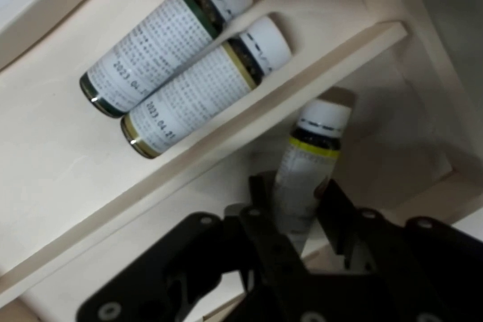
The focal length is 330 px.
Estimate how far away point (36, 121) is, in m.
0.157
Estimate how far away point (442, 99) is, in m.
0.141
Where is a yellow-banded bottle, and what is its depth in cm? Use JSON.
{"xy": [305, 171], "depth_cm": 14.2}
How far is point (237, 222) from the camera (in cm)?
12.8
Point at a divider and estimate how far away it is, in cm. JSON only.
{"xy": [191, 163], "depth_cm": 14.9}
